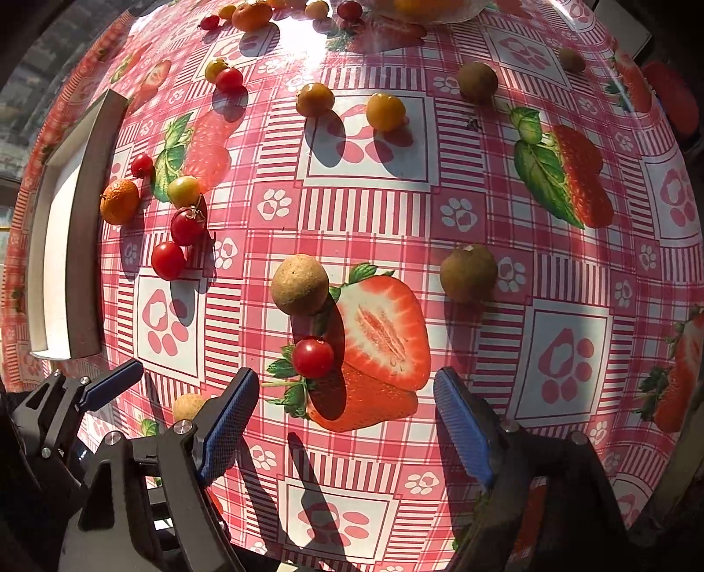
**Question:** Can you estimate how wide the red cherry tomato @ <311, 356> actually is? Measure in mm. No need to be exact. Reply in plain English.
**Answer:** 20 millimetres wide.

